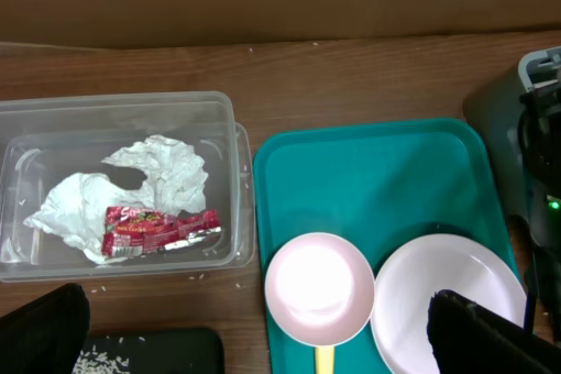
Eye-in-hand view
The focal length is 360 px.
(1) Which side of the fingers is the teal tray at (380, 183) on, and how far over?
Solution: right 15.5 centimeters
(2) Please find the distance between the red snack wrapper at (144, 231) and the gripper's fingertips.
Solution: 35.6 centimeters
(3) What's the along-axis gap between the gripper tips and the teal tray at (380, 183)?
Solution: 34.5 centimeters
